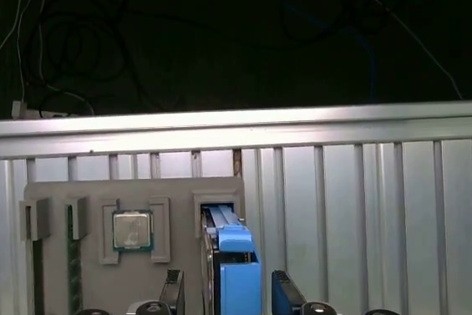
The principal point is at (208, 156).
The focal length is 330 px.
Q1. What would the coordinates of the processor chip be in the camera's reference frame (x right, y down, z forward), in centimetres?
A1. (-6.7, 6.5, 29.4)

Q2. If the camera's axes are x right, y down, z forward, what are the coordinates of the disk relative to the camera, in centimetres?
A2. (1.5, 6.0, 15.9)

